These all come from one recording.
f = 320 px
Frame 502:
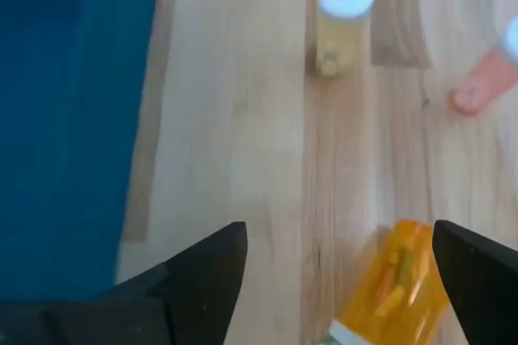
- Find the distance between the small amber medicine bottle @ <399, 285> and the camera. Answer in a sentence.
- The distance between the lens and the small amber medicine bottle @ <399, 285> is 15.6 cm.
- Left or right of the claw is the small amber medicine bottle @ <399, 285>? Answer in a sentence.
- To bring the tool in line with the small amber medicine bottle @ <399, 285>, nudge it right.
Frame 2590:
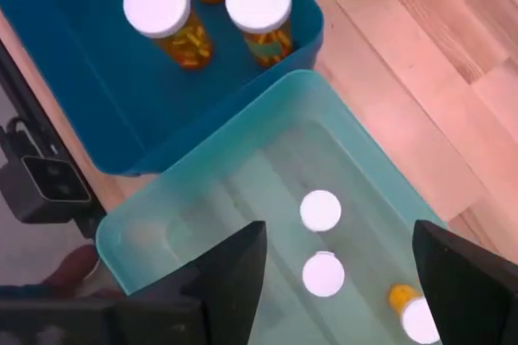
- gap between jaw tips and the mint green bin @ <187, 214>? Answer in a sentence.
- Distance from the claw tips to the mint green bin @ <187, 214> is estimated at 20.1 cm.
